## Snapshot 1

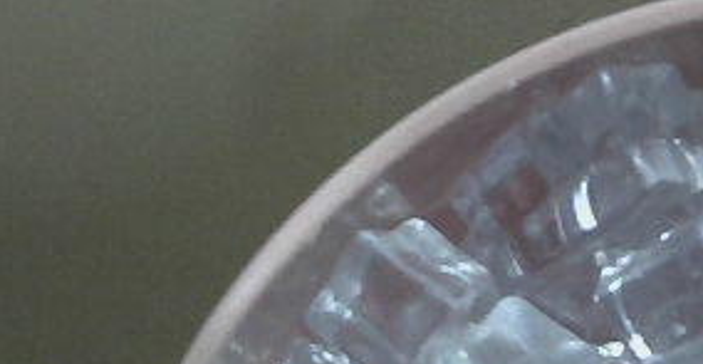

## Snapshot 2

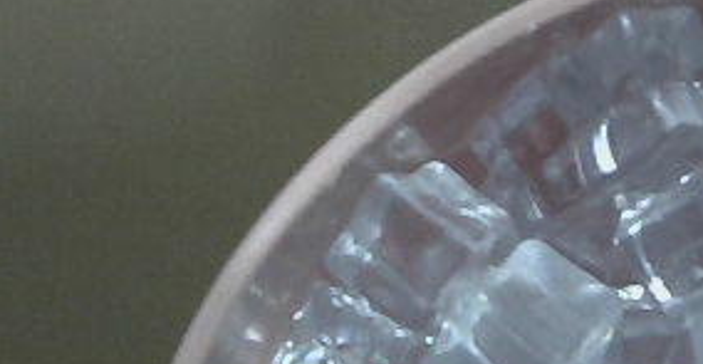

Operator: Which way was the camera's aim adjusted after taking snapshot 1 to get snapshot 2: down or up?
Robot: down
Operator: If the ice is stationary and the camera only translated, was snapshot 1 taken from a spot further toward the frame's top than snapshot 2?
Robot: yes
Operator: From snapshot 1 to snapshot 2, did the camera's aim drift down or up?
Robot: down
